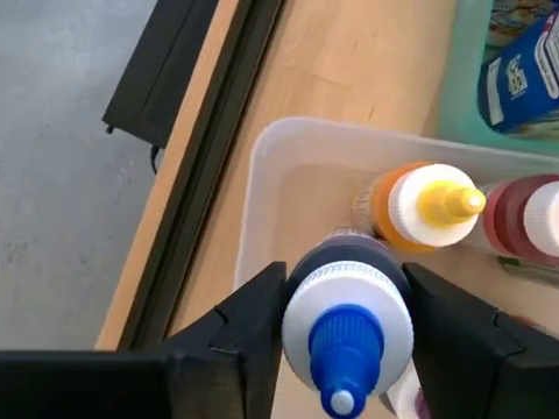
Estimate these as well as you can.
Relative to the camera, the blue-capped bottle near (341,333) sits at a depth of 7.1 cm.
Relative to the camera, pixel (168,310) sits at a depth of 20.6 cm.
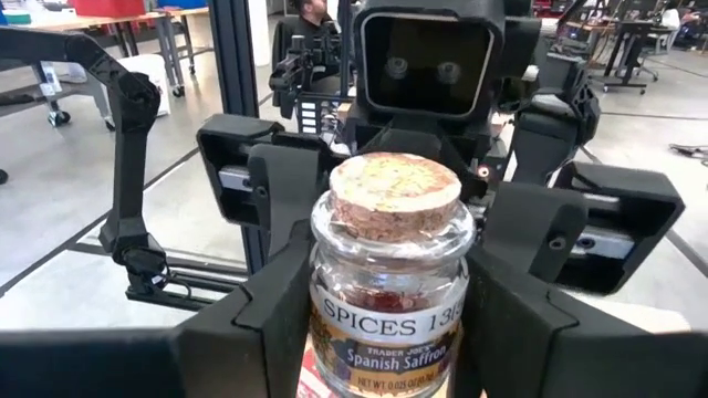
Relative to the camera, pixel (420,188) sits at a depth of 8.1 cm.
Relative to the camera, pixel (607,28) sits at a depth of 506.4 cm.
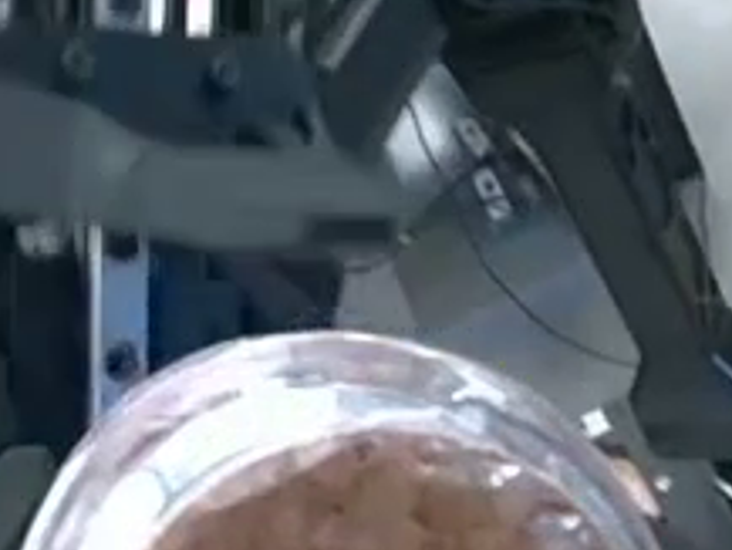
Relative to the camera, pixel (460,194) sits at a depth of 252.3 cm.
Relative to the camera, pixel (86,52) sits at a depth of 16.7 cm.
